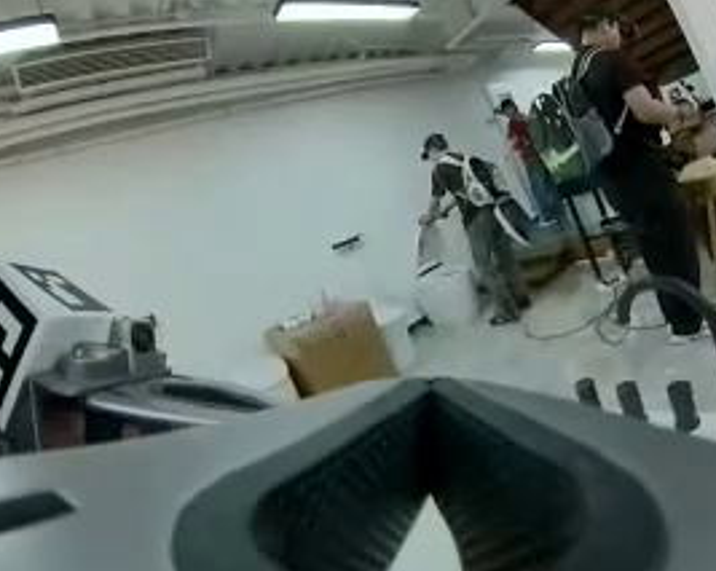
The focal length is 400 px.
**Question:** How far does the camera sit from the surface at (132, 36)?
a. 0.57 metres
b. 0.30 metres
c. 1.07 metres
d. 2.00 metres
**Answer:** d

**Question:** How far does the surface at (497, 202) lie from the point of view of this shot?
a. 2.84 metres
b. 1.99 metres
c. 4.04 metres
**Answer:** a

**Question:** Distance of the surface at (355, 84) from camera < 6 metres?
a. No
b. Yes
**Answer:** b

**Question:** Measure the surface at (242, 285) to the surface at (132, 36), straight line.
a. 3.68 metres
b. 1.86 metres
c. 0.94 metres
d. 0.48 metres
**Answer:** b

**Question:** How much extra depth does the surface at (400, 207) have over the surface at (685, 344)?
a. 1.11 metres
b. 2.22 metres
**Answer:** b

